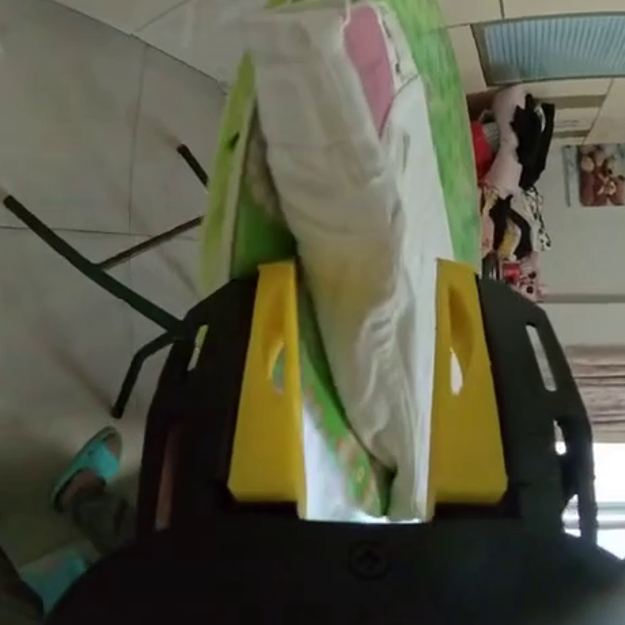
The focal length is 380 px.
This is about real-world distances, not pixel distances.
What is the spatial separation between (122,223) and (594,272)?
2.855 meters

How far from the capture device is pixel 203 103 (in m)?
1.347

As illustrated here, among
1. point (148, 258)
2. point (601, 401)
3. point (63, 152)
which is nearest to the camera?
point (63, 152)

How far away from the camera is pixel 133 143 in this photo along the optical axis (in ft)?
3.677

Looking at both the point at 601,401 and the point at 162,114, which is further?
the point at 601,401

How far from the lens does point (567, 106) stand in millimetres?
1425

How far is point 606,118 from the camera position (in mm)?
1487

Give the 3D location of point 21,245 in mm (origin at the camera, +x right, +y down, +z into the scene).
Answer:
(-798, -157, 864)

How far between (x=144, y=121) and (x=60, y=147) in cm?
33.2

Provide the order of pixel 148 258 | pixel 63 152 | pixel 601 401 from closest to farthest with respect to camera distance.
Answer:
pixel 63 152
pixel 148 258
pixel 601 401

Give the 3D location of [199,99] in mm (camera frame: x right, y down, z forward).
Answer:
(-465, -817, 1322)

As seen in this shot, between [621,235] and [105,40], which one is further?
[621,235]

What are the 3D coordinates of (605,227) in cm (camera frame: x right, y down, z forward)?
(210.0, -56.5, 218.4)

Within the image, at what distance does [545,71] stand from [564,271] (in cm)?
166.9

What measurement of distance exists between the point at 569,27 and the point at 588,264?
1950 millimetres

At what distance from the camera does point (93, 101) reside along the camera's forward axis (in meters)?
0.963

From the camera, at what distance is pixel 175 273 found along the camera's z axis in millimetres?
1346

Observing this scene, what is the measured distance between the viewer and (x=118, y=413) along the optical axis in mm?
1158

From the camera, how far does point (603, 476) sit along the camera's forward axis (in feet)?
8.388

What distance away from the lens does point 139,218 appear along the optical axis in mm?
1194

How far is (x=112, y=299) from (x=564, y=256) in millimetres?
2774

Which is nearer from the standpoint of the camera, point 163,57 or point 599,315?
point 163,57

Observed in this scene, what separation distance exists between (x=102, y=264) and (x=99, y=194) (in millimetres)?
322
